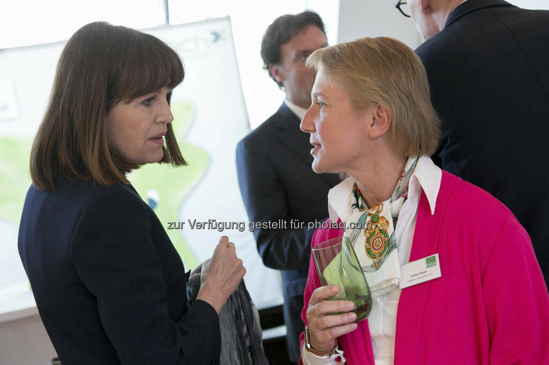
(1) To grasp the green glass tumbler, what opening width is needed (millimeters)? Leave out the unit.
Solution: 64
(2) Determine the length of the green glass tumbler. (in millimeters) Leave out the unit.
Solution: 130
(3) Depth estimate for the green glass tumbler, please. (in millimeters) Leave out the unit.
Solution: 1106
(4) I need the length of the name badge. (in millimeters) Leave out the unit.
Solution: 68
(5) From this vantage point, how far off is the patterned silk scarf (millimeters)? Leave out the unit.
Solution: 1232
